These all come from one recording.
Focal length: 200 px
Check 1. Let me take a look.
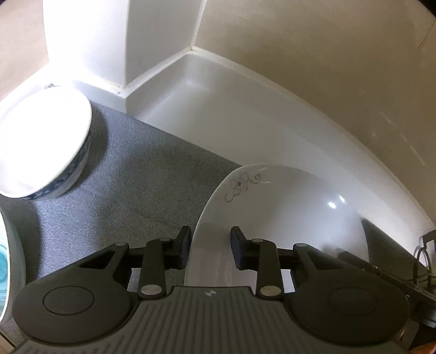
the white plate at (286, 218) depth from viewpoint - 7.4 inches
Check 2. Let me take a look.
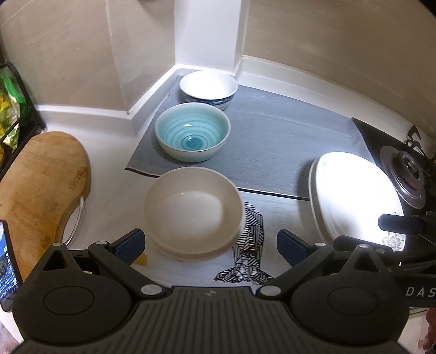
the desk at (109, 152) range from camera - 13.1 inches
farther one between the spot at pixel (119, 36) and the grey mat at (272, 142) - The grey mat at (272, 142)
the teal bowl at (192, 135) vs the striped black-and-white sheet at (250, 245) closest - The striped black-and-white sheet
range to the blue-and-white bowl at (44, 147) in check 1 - 4.9 inches
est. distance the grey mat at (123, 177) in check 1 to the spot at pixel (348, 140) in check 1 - 12.5 inches
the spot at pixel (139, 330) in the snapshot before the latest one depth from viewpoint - 1.6 inches
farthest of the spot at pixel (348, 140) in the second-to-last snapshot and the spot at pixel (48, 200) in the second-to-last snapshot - The spot at pixel (348, 140) in the second-to-last snapshot
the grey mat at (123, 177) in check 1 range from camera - 7.3 inches
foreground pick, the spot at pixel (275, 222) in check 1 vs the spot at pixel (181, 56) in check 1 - The spot at pixel (275, 222) in check 1
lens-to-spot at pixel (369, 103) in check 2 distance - 18.7 inches
